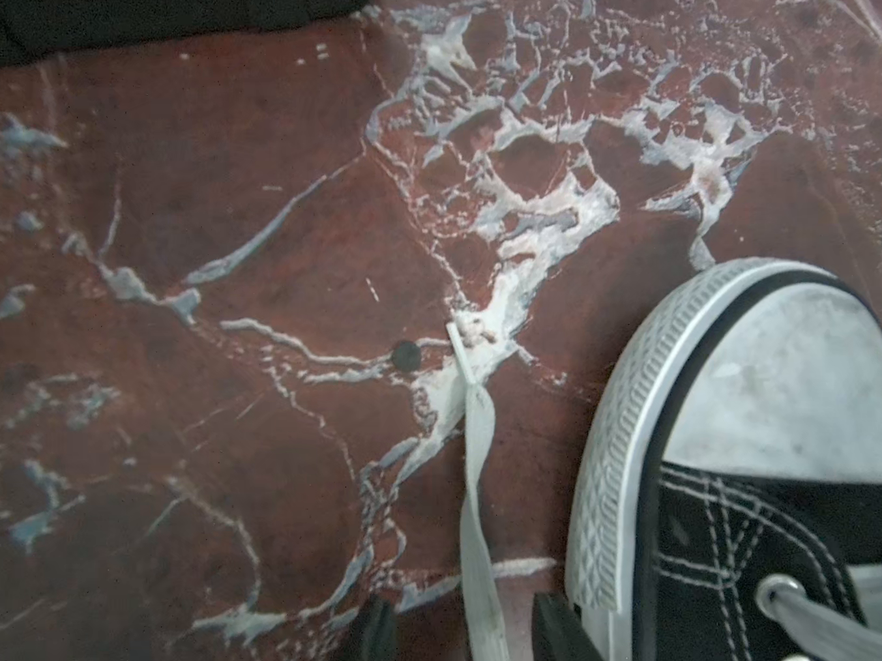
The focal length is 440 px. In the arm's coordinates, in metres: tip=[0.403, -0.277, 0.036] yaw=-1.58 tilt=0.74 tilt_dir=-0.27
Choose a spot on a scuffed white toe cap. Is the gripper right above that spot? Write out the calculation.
Scuffed white toe cap: at (796, 406)
Going straight down, the gripper lands at: (445, 589)
Gap right in the picture: about 0.072 m
Gap up in the picture: about 0.041 m
Picture right, in the arm's axes = (cos(yaw), sin(yaw)) = (cos(-1.58), sin(-1.58)) = (-0.009, -1.000)
Picture up, in the arm's axes = (-sin(yaw), cos(yaw)) = (1.000, -0.009)
Move = gap right * picture right + gap up * picture up = 0.072 * (-0.009, -1.000) + 0.041 * (1.000, -0.009) = (0.040, -0.072) m
Target = tip + move = (0.403, -0.277) + (0.040, -0.072) = (0.443, -0.349) m
Distance to move = sqrt(0.040^2 + (-0.072)^2) = 0.082 m
Lined up (within 0.02 m)? 0.082 >= 0.02, so no
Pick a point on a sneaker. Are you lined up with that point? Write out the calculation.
Sneaker: at (765, 594)
Going straight down, the gripper lands at: (445, 589)
Gap right in the picture: about 0.064 m
Gap up in the picture: about 0.004 m
Picture right, in the arm's axes = (cos(yaw), sin(yaw)) = (cos(-1.58), sin(-1.58)) = (-0.009, -1.000)
Picture up, in the arm's axes = (-sin(yaw), cos(yaw)) = (1.000, -0.009)
Move = gap right * picture right + gap up * picture up = 0.064 * (-0.009, -1.000) + 0.004 * (1.000, -0.009) = (0.003, -0.064) m
Target = tip + move = (0.403, -0.277) + (0.003, -0.064) = (0.406, -0.341) m
Distance to move = sqrt(0.003^2 + (-0.064)^2) = 0.064 m
Lined up (within 0.02 m)? 0.064 >= 0.02, so no
